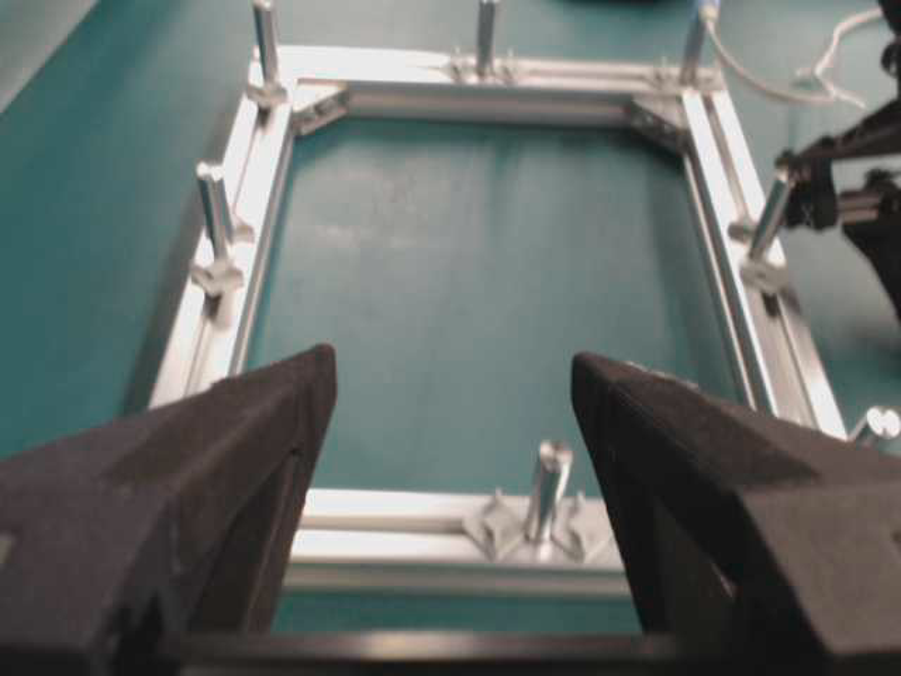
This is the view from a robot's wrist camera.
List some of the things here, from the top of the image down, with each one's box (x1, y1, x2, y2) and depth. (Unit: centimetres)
- silver metal frame: [151, 0, 846, 596]; 35.2 cm
- silver metal peg: [476, 0, 500, 77]; 55.2 cm
- silver metal peg: [248, 0, 286, 107]; 54.5 cm
- silver metal peg: [680, 11, 707, 86]; 55.0 cm
- silver metal peg: [191, 162, 244, 297]; 43.7 cm
- silver metal peg: [748, 170, 795, 262]; 44.5 cm
- silver metal peg: [850, 407, 901, 448]; 32.8 cm
- silver metal peg: [525, 441, 573, 544]; 31.3 cm

